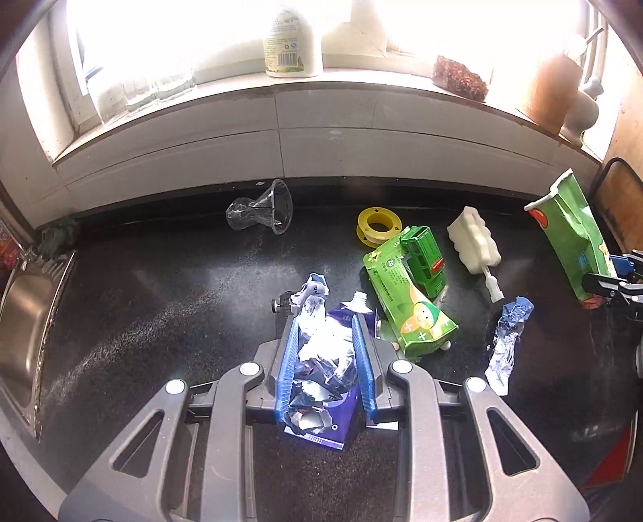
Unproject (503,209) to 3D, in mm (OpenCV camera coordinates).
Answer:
(318, -90, 342)

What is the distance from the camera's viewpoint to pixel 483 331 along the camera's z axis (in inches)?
9.20

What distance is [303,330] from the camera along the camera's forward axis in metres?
0.119

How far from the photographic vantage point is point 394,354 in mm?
88

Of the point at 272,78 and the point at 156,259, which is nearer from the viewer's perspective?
the point at 272,78

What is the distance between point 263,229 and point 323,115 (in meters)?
0.167

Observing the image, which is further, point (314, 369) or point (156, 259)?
point (156, 259)

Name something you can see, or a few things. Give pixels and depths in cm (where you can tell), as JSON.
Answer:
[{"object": "dark counter", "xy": [161, 301], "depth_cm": 25.8}, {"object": "crumpled silver-and-blue wrapper", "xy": [318, 345], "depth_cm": 11.4}, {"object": "green toy truck", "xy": [424, 257], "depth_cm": 23.0}, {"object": "steel sink", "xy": [24, 333]}, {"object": "purple pack", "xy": [342, 426], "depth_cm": 18.2}, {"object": "crushed clear plastic cup", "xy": [261, 211]}]

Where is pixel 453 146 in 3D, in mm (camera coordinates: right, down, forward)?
(178, -155, 275)

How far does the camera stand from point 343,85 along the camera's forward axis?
220 mm

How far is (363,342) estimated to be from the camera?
9.8 centimetres

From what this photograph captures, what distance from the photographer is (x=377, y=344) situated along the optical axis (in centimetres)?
9.6

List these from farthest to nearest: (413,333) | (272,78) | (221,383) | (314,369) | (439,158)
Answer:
(439,158)
(272,78)
(413,333)
(314,369)
(221,383)

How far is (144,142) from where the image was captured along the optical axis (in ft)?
0.804

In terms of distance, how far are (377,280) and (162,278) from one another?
0.271 m

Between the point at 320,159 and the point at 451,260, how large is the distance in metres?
0.216

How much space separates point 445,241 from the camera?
1.023ft

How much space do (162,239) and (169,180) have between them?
9.0 cm
